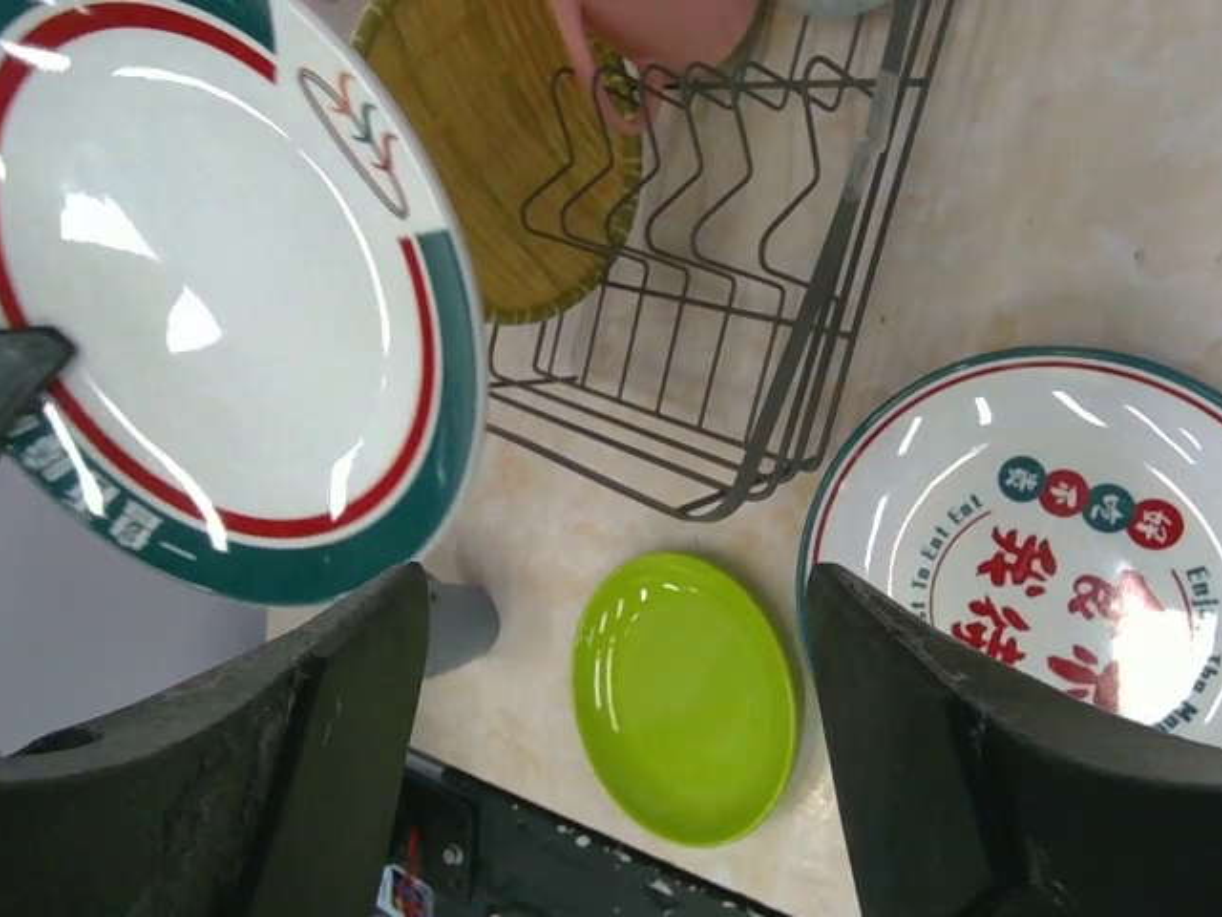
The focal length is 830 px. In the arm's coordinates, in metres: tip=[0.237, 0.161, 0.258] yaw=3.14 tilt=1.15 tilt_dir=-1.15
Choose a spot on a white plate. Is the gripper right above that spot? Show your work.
White plate: pixel (1070, 505)
Spot straight below the gripper: (1038, 568)
Gap right in the image ≈ 0.013 m
Gap up in the image ≈ 0.024 m
Image right, in the arm's axes = (cos(yaw), sin(yaw)) = (cos(3.14), sin(3.14)) = (-1.000, 0.002)
Image up, in the arm's axes = (-sin(yaw), cos(yaw)) = (-0.002, -1.000)
Move = gap right · image right + gap up · image up = 0.013 · (-1.000, 0.002) + 0.024 · (-0.002, -1.000) = (-0.013, -0.024) m
Target = tip + move = (0.237, 0.161) + (-0.013, -0.024) = (0.224, 0.137) m
Length of the move = √((-0.013)² + (-0.024)²) = 0.027 m
Lined up (within 0.02 m)? 0.027 ≥ 0.02, so no
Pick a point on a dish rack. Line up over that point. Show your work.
Dish rack: pixel (665, 390)
Spot straight below the gripper: (1038, 568)
Gap right in the image ≈ -0.193 m
Gap up in the image ≈ 0.098 m
Image right, in the arm's axes = (cos(yaw), sin(yaw)) = (cos(3.14), sin(3.14)) = (-1.000, 0.002)
Image up, in the arm's axes = (-sin(yaw), cos(yaw)) = (-0.002, -1.000)
Move = gap right · image right + gap up · image up = -0.193 · (-1.000, 0.002) + 0.098 · (-0.002, -1.000) = (0.193, -0.098) m
Target = tip + move = (0.237, 0.161) + (0.193, -0.098) = (0.430, 0.063) m
Length of the move = √(0.193² + (-0.098)²) = 0.216 m
Lined up before the move (within 0.02 m)? 0.216 ≥ 0.02, so no
